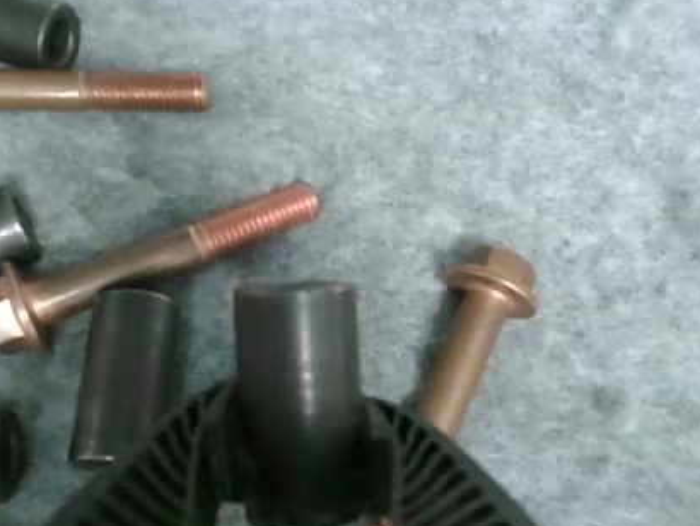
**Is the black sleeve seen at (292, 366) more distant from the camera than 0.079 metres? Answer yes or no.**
yes

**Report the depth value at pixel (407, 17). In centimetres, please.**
19.9 centimetres

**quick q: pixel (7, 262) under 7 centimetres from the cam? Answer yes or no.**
no

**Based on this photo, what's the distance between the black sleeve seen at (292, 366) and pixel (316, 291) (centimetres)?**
1.2 centimetres

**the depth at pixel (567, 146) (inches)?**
7.3 inches

